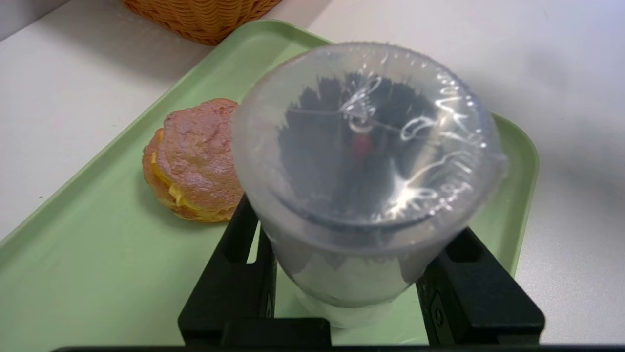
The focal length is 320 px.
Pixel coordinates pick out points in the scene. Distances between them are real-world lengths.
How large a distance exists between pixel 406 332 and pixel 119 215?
190 mm

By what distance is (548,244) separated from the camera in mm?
213

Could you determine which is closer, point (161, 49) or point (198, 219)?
point (198, 219)

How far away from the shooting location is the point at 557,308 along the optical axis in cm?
19.3

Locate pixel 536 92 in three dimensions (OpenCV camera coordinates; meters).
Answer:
(0.204, -0.078, 0.284)

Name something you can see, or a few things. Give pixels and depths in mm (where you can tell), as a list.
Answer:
- clear wrapped cup [366,147]
- bun [195,156]: 161 mm

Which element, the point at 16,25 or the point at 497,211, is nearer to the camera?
the point at 497,211

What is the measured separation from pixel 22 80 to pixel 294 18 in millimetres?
239

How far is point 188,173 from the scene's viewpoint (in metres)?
0.164

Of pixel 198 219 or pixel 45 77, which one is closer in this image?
pixel 198 219

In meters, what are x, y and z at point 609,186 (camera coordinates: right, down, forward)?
(0.228, 0.006, 0.239)

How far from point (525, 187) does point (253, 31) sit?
26.0 centimetres

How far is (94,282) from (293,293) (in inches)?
4.57

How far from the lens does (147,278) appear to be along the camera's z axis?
184 millimetres

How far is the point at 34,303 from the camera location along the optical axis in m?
0.174

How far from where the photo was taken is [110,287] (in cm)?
18.0

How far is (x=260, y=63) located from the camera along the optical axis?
0.899 ft

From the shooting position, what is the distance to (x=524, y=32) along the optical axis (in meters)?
0.326
